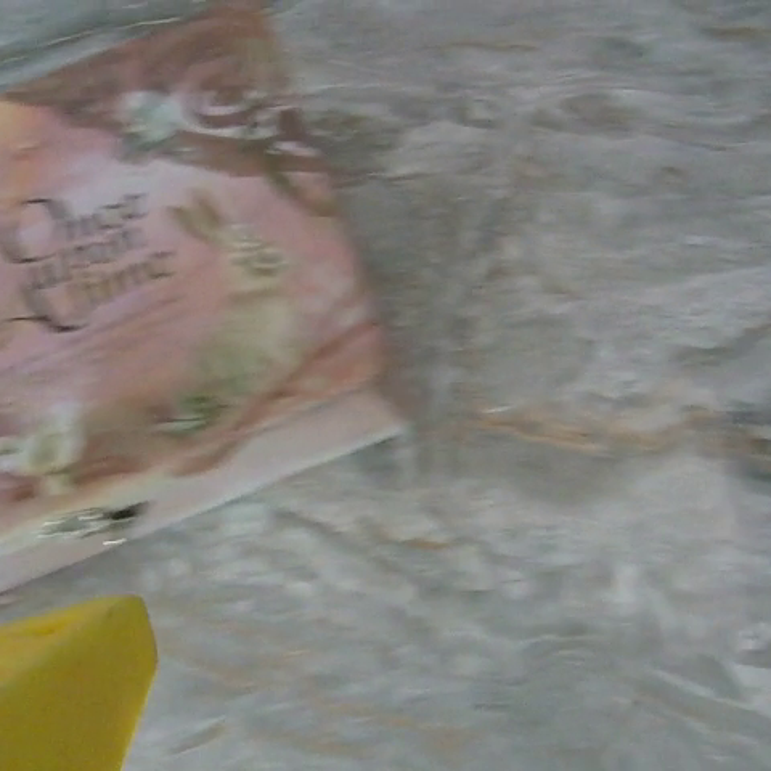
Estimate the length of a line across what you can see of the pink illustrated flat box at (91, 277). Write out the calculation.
True span ≈ 18.9 cm
Edges: (16, 88), (185, 515)
Apparent span = √((185 - 16)² + (515 - 88)²) = 459 px
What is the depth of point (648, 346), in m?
0.288
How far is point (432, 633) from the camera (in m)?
0.266
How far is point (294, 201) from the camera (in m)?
0.227
